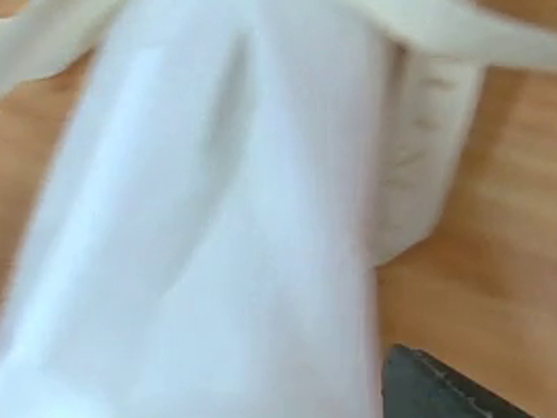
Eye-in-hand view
How far does the surface at (365, 336) sit from the surface at (413, 42)?
(A) 0.125m (B) 0.071m (C) 0.040m
Answer:
B
How far does the surface at (429, 377) sit from the surface at (311, 152)?
(A) 0.094m (B) 0.055m
Answer:
A
How far does the surface at (71, 174) sit from the surface at (148, 305)?
(A) 0.114m (B) 0.069m (C) 0.190m (D) 0.042m
Answer:
D
Now determine: the surface at (429, 377) or the surface at (311, 152), which is farther from the camera?
(A) the surface at (311, 152) (B) the surface at (429, 377)
Answer:
A
Depth of the surface at (71, 174) from the viewer?
(A) 0.234m (B) 0.388m
Answer:
A
How far does the surface at (148, 305) lie from the point of view of this shot?
(A) 0.223m (B) 0.377m
Answer:
A
The surface at (154, 332) is how far from the camera?
(A) 0.102m (B) 0.222m (C) 1.052m (D) 0.483m
Answer:
B
Range to the surface at (365, 336)?
(A) 0.144m (B) 0.207m (C) 0.100m
Answer:
B
